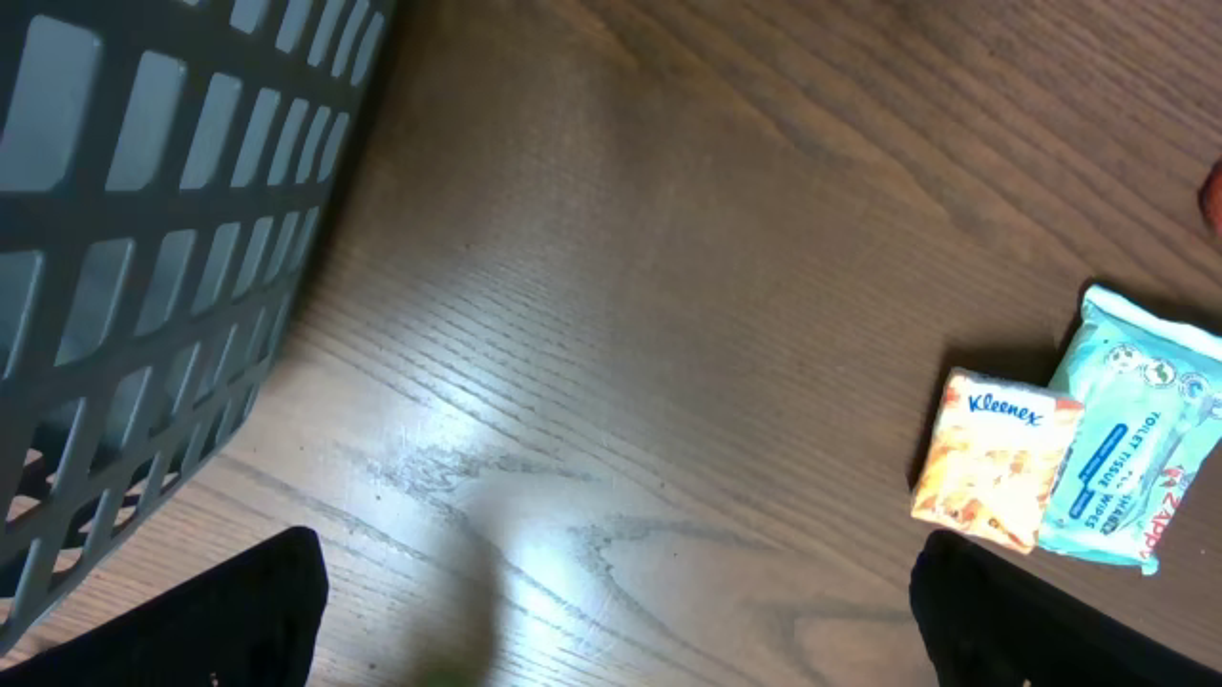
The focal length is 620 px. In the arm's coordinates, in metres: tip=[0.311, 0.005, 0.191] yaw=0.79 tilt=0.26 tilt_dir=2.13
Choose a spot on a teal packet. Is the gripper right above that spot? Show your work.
Teal packet: at (1138, 371)
Spot straight below the gripper: (586, 330)
Gap right in the picture: about 0.249 m
Gap up in the picture: about -0.012 m
Picture right, in the arm's axes = (cos(yaw), sin(yaw)) = (cos(0.79), sin(0.79)) = (0.704, 0.710)
Picture up, in the arm's axes = (-sin(yaw), cos(yaw)) = (-0.710, 0.704)
Move = gap right * picture right + gap up * picture up = 0.249 * (0.704, 0.710) + (-0.012) * (-0.710, 0.704) = (0.184, 0.168) m
Goal = tip + move = (0.311, 0.005) + (0.184, 0.168) = (0.495, 0.173) m
Length of the move = sqrt(0.184^2 + 0.168^2) = 0.249 m
Lined up (within 0.02 m)? 0.249 >= 0.02, so no
